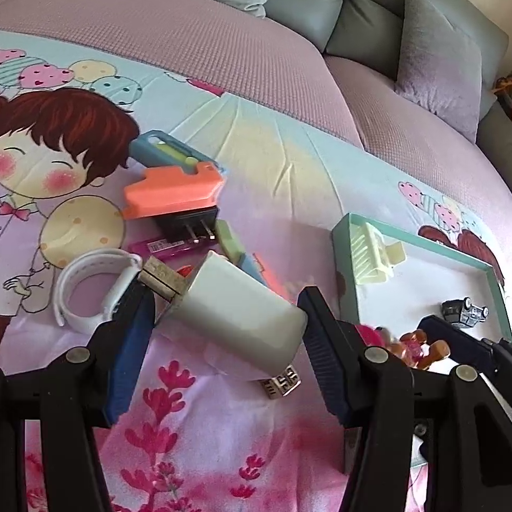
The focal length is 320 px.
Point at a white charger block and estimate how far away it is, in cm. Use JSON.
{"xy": [223, 303], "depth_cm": 9.6}
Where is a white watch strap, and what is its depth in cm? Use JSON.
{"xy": [106, 261], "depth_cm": 19.9}
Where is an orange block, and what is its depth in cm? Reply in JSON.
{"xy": [167, 189], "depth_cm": 20.0}
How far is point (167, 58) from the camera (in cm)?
43.2
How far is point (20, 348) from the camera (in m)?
0.153
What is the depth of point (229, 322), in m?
0.093
